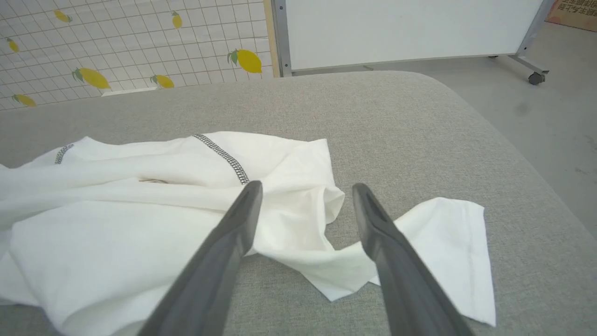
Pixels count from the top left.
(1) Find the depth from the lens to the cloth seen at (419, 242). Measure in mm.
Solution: In this image, the depth of the cloth seen at (419, 242) is roughly 193mm.
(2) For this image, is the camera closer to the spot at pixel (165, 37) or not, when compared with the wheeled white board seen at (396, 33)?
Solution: Yes
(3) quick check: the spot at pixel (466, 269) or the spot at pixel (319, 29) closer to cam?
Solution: Weighing the spot at pixel (466, 269) against the spot at pixel (319, 29) for camera distance, the nearer is the spot at pixel (466, 269).
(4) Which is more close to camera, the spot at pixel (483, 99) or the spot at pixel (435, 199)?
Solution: Out of the spot at pixel (483, 99) and the spot at pixel (435, 199), closest to the camera is the spot at pixel (435, 199).
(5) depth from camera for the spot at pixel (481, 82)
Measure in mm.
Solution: In this image, the depth of the spot at pixel (481, 82) is roughly 1076mm.
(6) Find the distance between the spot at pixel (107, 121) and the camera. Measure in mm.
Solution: The z-distance from the camera to the spot at pixel (107, 121) is 327mm.
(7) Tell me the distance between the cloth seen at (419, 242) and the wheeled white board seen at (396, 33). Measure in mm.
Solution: Between the cloth seen at (419, 242) and the wheeled white board seen at (396, 33), the distance is 1093mm.
